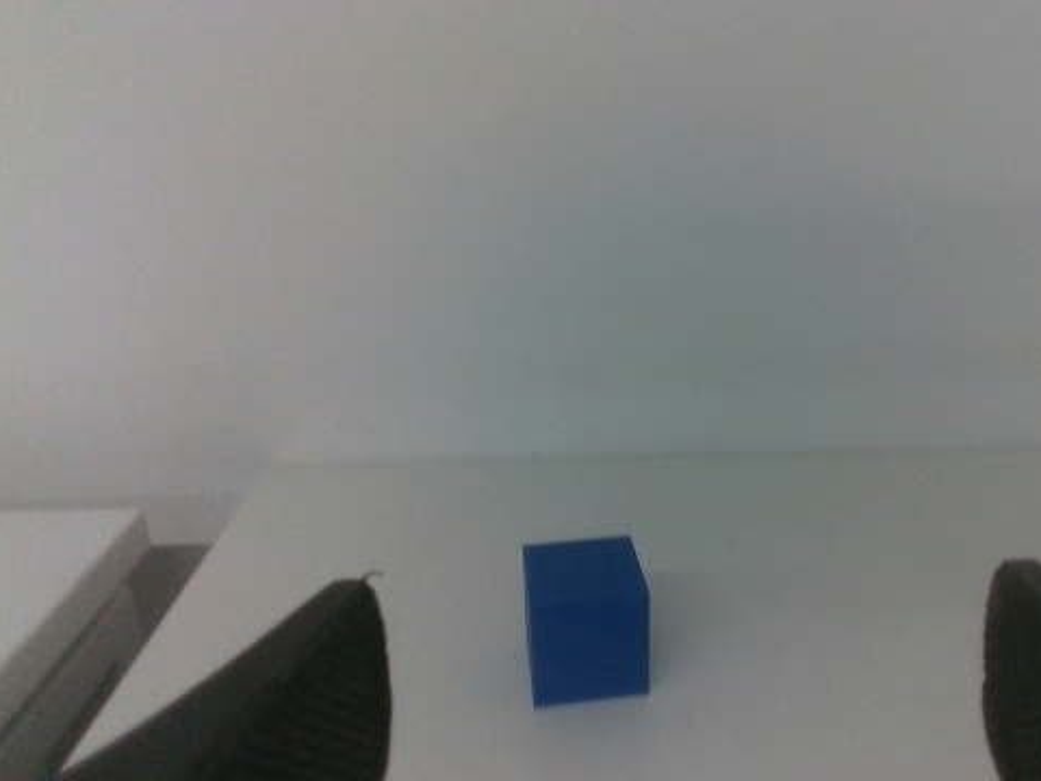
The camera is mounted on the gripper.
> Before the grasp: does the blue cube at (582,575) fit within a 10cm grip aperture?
yes
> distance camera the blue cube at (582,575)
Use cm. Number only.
42.2
